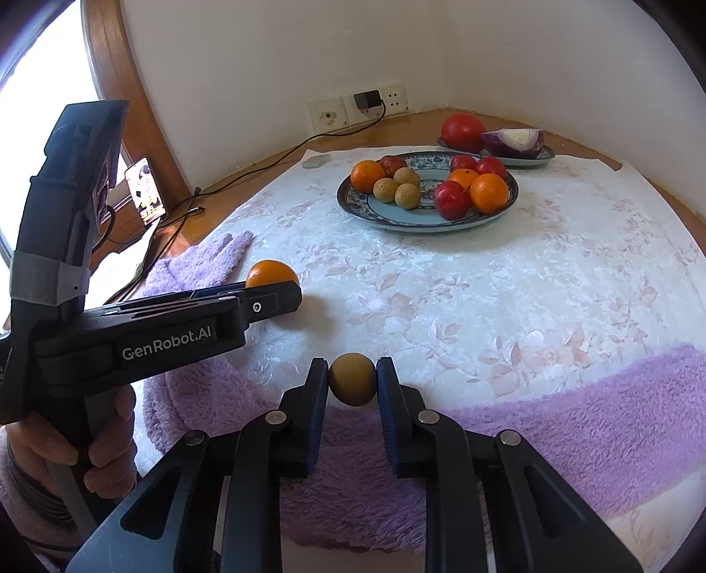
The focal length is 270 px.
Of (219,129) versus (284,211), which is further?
(219,129)

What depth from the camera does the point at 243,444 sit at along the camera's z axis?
6.4 cm

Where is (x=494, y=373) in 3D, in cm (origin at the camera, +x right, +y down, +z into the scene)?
(7.1, 3.9, 11.9)

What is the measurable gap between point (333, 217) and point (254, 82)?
481 millimetres

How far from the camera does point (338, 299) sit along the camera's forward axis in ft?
0.590

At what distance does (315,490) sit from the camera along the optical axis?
0.251ft

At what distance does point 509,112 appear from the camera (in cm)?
46.1

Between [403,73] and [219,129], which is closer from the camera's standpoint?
[219,129]

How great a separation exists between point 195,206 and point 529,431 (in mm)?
580

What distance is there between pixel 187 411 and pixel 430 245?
0.193 m

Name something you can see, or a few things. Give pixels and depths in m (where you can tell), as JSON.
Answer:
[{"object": "blue patterned oval plate", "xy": [424, 227], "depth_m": 0.181}, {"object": "small round brown fruit", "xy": [352, 378], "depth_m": 0.110}, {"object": "purple towel", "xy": [574, 414]}, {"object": "phone", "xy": [146, 190], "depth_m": 0.429}, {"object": "tomato", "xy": [462, 132], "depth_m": 0.287}, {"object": "cut red onion", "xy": [514, 141], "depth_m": 0.226}]

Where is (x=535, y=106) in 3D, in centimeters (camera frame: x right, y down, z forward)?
(40.1, -41.7, 38.4)

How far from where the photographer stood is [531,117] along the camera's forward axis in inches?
16.29

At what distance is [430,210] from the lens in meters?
0.224

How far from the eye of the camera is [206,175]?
0.523 m

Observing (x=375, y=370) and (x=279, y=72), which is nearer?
(x=375, y=370)

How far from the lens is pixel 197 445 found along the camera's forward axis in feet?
0.201

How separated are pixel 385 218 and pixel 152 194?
53.3cm
